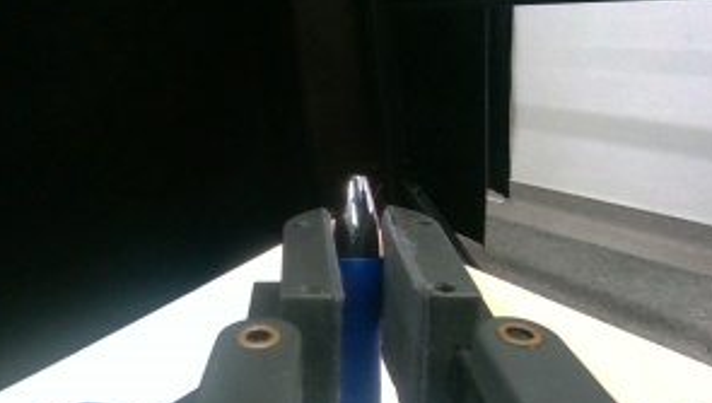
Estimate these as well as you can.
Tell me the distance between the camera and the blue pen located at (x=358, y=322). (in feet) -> Around 0.3 ft
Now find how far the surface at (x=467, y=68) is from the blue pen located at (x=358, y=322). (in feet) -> Around 3.9 ft
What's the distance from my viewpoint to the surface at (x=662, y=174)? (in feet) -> Around 5.0 ft
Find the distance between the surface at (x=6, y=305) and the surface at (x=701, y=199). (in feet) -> Around 5.6 ft
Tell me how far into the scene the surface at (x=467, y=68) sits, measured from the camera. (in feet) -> Around 4.0 ft
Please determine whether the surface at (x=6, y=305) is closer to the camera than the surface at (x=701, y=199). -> Yes
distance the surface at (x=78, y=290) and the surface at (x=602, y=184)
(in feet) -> Around 4.9 ft
